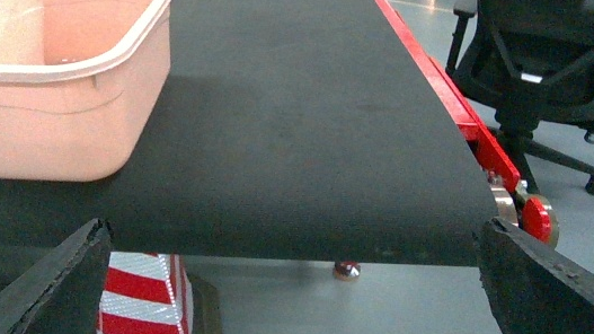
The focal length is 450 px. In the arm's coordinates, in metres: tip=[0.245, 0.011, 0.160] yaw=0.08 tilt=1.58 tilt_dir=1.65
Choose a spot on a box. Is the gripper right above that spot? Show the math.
Box: at (35, 77)
Going straight down, the gripper lands: below the picture
Gap right in the picture ≈ -0.190 m
Gap up in the picture ≈ 0.263 m
Picture right, in the arm's axes = (cos(yaw), sin(yaw)) = (cos(0.08), sin(0.08)) = (0.997, 0.080)
Picture up, in the arm's axes = (-sin(yaw), cos(yaw)) = (-0.080, 0.997)
Move = gap right · picture right + gap up · picture up = -0.190 · (0.997, 0.080) + 0.263 · (-0.080, 0.997) = (-0.210, 0.247) m
New position = tip + move = (0.245, 0.011) + (-0.210, 0.247) = (0.035, 0.258) m
Distance to move = √((-0.210)² + 0.247²) = 0.324 m
Lined up (within 0.02 m)? 0.324 ≥ 0.02, so no
